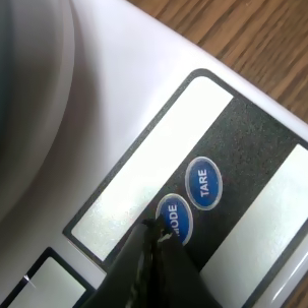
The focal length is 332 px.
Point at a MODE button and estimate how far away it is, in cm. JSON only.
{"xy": [177, 215], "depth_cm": 9.9}
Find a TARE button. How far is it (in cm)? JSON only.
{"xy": [203, 183], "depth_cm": 10.0}
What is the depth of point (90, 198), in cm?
10.2
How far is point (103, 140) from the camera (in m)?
0.105
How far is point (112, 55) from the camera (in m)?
0.112
